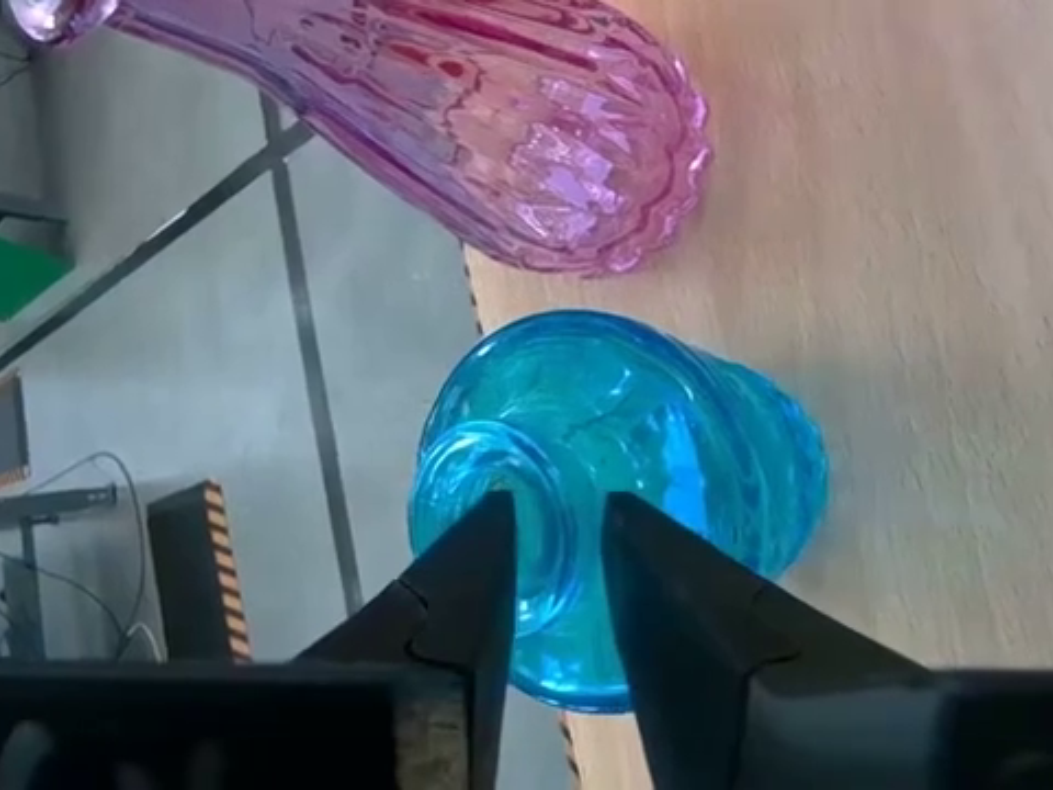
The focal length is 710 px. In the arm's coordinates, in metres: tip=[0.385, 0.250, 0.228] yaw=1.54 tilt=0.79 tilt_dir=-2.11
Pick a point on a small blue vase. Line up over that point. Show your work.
Small blue vase: pixel (584, 409)
Going straight down, the gripper lands at: (570, 525)
Error right in the image ~ -0.004 m
Error up in the image ~ 0.018 m
Image right, in the arm's axes = (cos(yaw), sin(yaw)) = (cos(1.54), sin(1.54)) = (0.031, 1.000)
Image up, in the arm's axes = (-sin(yaw), cos(yaw)) = (-1.000, 0.031)
Move = error right * image right + error up * image up = -0.004 * (0.031, 1.000) + 0.018 * (-1.000, 0.031) = (-0.018, -0.003) m
New position = tip + move = (0.385, 0.250) + (-0.018, -0.003) = (0.367, 0.247) m
Length of the move = sqrt((-0.018)**2 + (-0.003)**2) = 0.018 m
Lined up already (within 0.02 m)? 0.018 < 0.02, so yes
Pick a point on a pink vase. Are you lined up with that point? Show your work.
Pink vase: pixel (512, 106)
Going straight down, the gripper lands at: (570, 525)
Error right in the image ~ -0.032 m
Error up in the image ~ 0.081 m
Image right, in the arm's axes = (cos(yaw), sin(yaw)) = (cos(1.54), sin(1.54)) = (0.031, 1.000)
Image up, in the arm's axes = (-sin(yaw), cos(yaw)) = (-1.000, 0.031)
Move = error right * image right + error up * image up = -0.032 * (0.031, 1.000) + 0.081 * (-1.000, 0.031) = (-0.082, -0.029) m
New position = tip + move = (0.385, 0.250) + (-0.082, -0.029) = (0.303, 0.221) m
Length of the move = sqrt((-0.082)**2 + (-0.029)**2) = 0.087 m
Lined up (within 0.02 m)? 0.087 >= 0.02, so no
